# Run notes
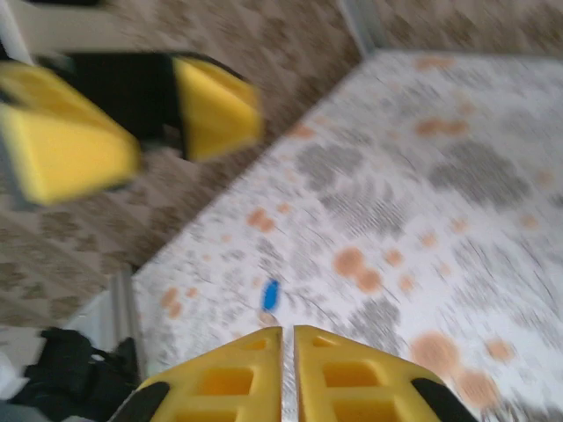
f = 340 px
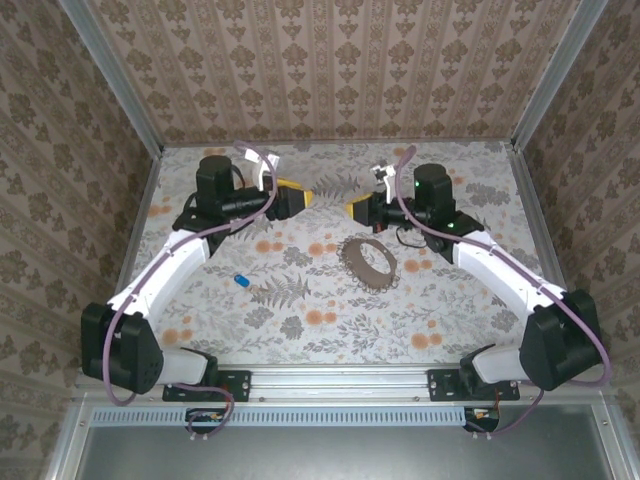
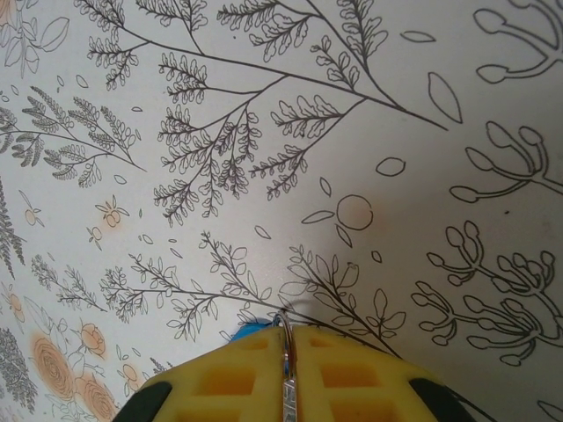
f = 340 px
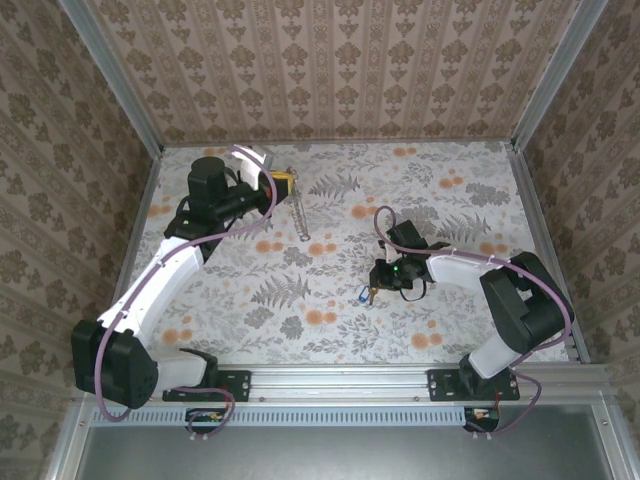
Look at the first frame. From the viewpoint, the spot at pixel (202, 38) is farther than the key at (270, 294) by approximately seventeen centimetres.
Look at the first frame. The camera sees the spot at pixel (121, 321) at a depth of sixty-two centimetres.
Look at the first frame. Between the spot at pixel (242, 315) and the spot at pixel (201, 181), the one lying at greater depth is the spot at pixel (201, 181).
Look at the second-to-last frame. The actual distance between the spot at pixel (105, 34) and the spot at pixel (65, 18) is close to two centimetres.
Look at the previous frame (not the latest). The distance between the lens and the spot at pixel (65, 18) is twelve centimetres.
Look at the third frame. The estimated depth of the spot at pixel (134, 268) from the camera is thirteen centimetres.
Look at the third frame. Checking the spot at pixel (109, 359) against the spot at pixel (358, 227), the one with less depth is the spot at pixel (358, 227).
